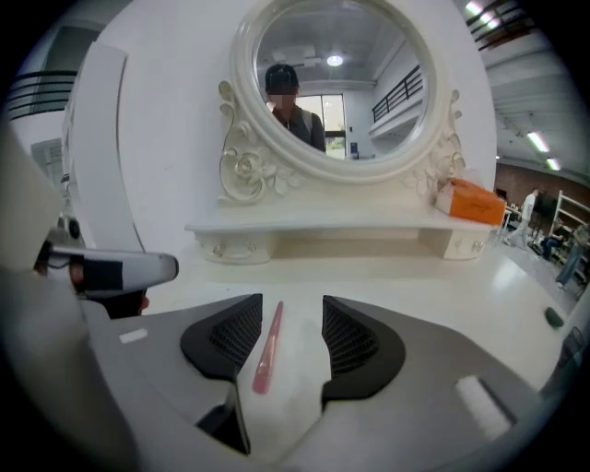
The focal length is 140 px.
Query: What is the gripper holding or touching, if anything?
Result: The gripper isn't holding anything.
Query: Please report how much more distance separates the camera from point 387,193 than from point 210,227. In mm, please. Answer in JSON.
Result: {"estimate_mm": 53}
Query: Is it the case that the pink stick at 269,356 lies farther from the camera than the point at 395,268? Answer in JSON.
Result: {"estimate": false}
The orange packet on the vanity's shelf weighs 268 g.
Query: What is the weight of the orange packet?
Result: 268 g
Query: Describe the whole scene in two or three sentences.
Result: A gripper with black ridged pads is held over a white vanity table with a slim pink object lying on it. An ornate round mirror stands at the back, reflecting a person in a dark cap, and an orange and white packet sits on the shelf to the right. Other people and shelving can be seen in the large room in the background.
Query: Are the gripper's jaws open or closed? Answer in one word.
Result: Open
